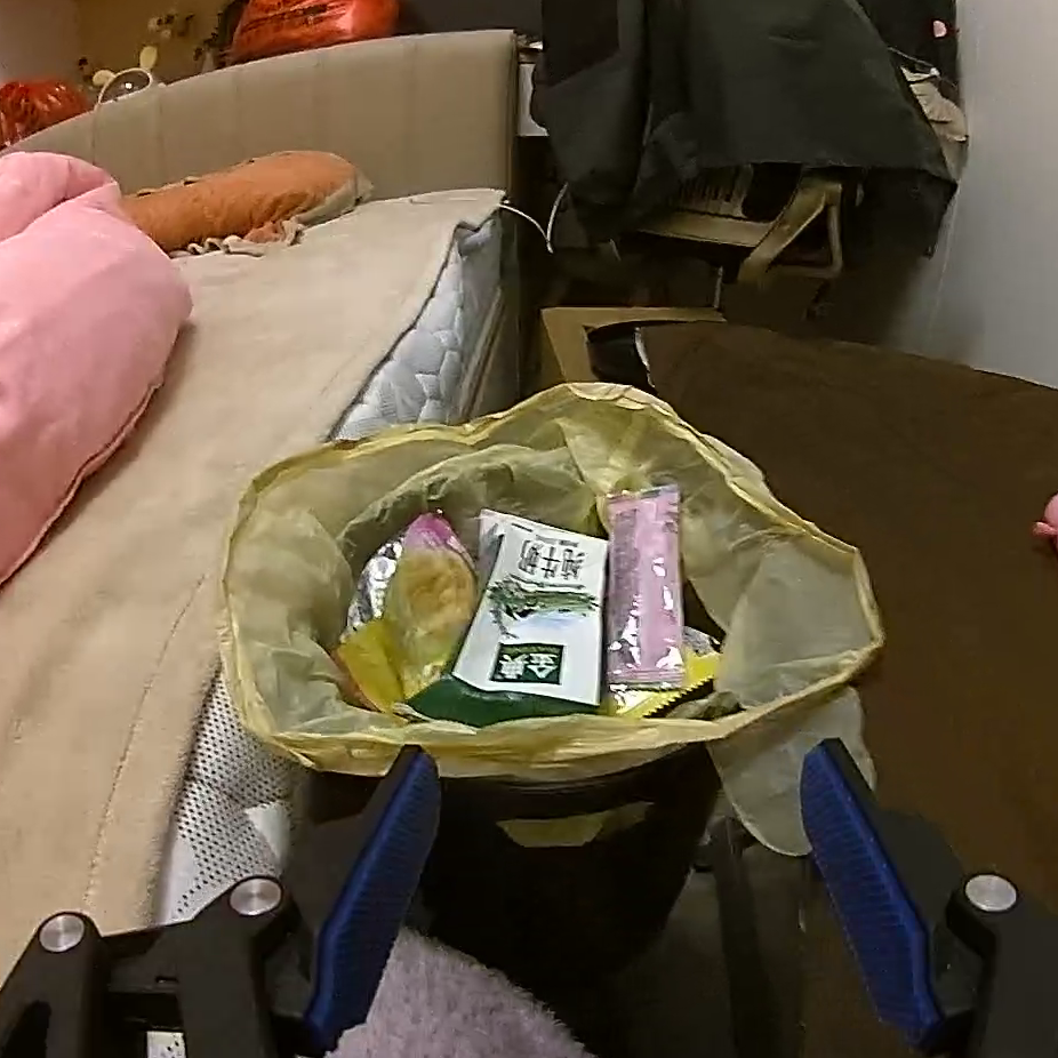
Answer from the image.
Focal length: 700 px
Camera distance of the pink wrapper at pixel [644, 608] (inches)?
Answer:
Around 12.4 inches.
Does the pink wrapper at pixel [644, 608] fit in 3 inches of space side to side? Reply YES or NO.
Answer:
YES
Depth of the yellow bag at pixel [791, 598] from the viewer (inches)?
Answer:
11.0 inches or so.
